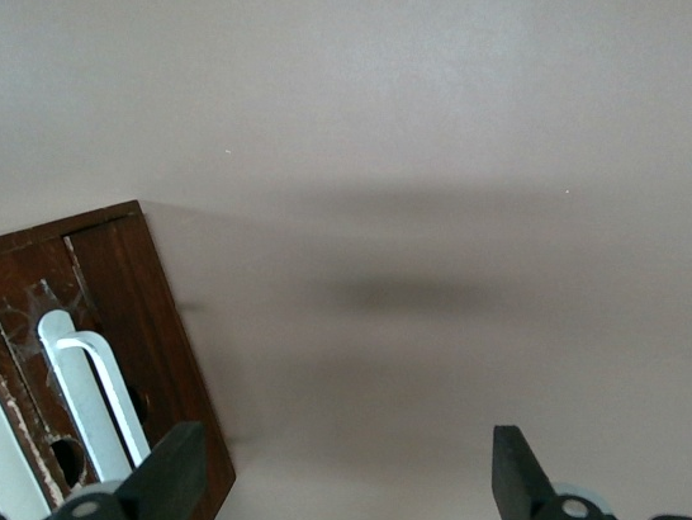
Turning the photo 90 degrees so its left edge becomes the bottom, would the white handle at (x=100, y=402) be above or below the gripper?
[A] above [B] below
Answer: B
Which way should the gripper move sideways to bump into the white handle at (x=100, y=402), left or right, from the camera's view?
[A] left [B] right
Answer: A
Which way, left or right, should the drawer at (x=118, y=320) be pushed, as seen from the camera, to bring it to the middle of the picture?
[A] right [B] left
Answer: A
